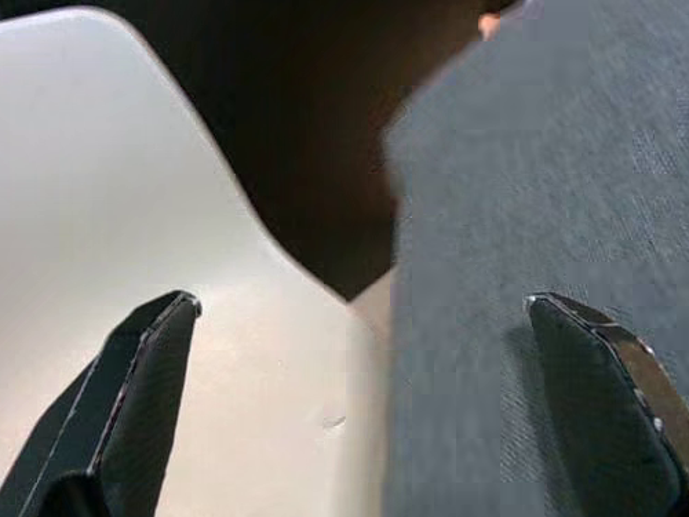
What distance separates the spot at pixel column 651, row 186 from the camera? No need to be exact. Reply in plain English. The spot at pixel column 651, row 186 appears at a camera distance of 12 cm.
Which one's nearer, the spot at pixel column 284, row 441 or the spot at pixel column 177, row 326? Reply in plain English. Comparing how far the spot at pixel column 284, row 441 and the spot at pixel column 177, row 326 are from the camera, the nearer is the spot at pixel column 177, row 326.
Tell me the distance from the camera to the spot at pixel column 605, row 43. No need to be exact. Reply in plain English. The image puts the spot at pixel column 605, row 43 at a depth of 15 cm.
